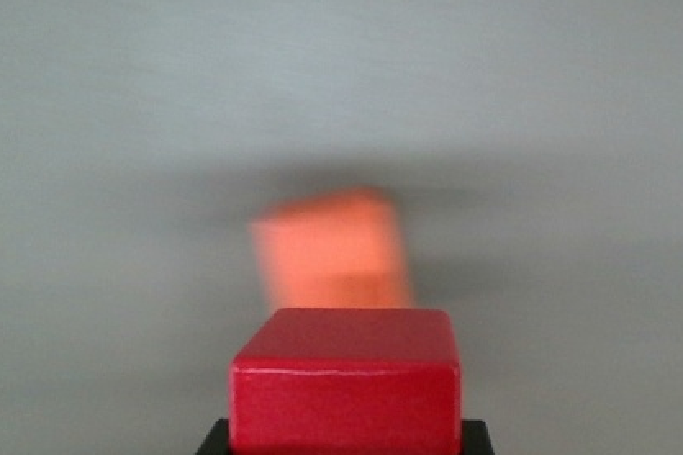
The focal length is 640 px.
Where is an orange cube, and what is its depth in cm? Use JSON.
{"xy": [326, 247], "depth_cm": 26.4}
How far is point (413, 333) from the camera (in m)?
0.163
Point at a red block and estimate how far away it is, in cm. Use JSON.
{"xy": [344, 395], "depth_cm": 13.8}
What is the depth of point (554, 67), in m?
0.303
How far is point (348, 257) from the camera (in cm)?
26.5
